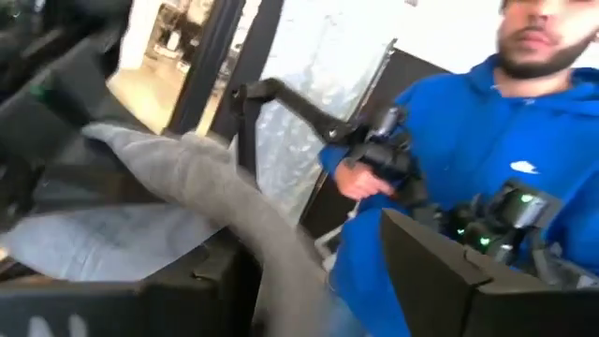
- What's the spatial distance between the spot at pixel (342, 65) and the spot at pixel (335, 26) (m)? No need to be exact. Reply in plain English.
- Estimated: 0.3m.
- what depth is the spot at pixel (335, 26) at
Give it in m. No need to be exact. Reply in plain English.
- The camera is 2.3m from the spot at pixel (335, 26).
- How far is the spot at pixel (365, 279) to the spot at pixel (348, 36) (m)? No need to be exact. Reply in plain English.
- Close to 2.0m.
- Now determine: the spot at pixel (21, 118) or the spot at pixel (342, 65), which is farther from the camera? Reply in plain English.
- I think the spot at pixel (342, 65).
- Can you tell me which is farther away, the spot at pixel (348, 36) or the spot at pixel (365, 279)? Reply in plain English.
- Probably the spot at pixel (348, 36).
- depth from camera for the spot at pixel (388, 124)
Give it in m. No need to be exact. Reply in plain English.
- That's 0.6m.
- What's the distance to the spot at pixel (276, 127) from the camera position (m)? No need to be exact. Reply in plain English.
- 2.5m.
